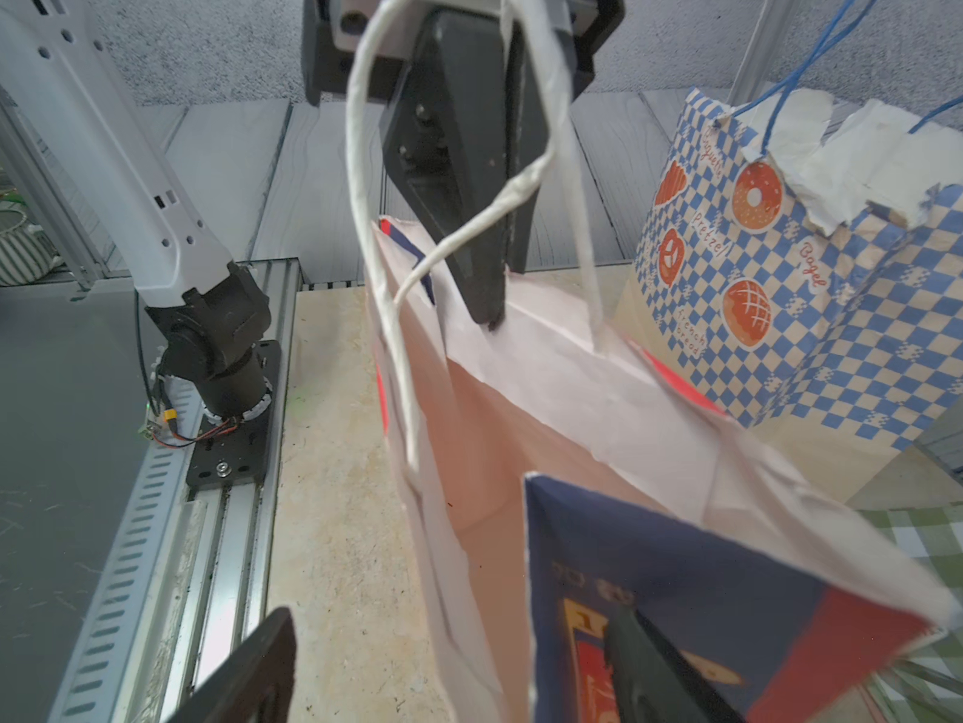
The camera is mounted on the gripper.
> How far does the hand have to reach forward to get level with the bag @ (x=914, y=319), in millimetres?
Roughly 194 millimetres.
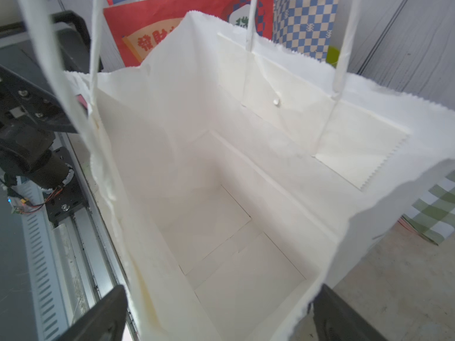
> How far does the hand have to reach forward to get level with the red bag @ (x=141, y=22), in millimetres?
Roughly 219 millimetres.
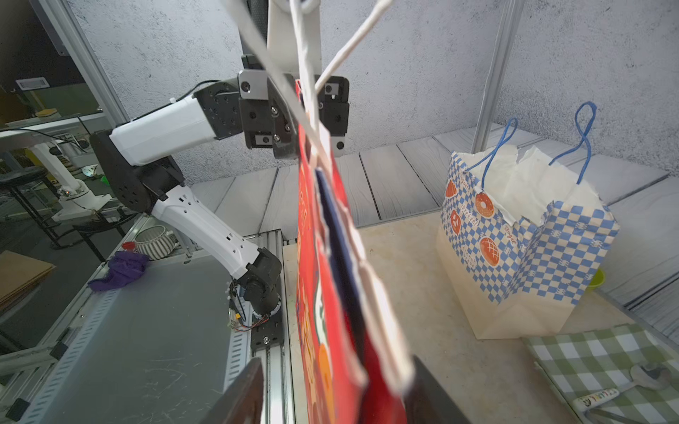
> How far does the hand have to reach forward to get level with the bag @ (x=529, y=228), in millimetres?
Roughly 233 millimetres.
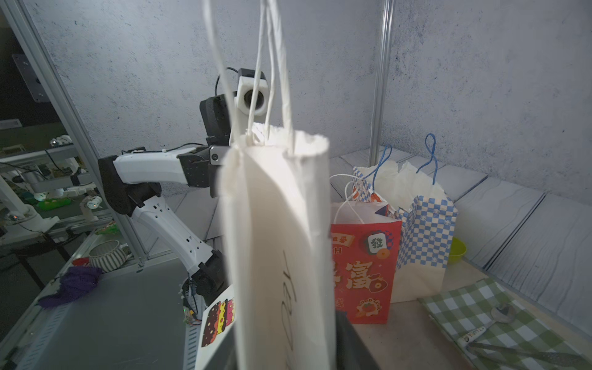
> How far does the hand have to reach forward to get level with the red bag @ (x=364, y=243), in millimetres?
Roughly 271 millimetres.
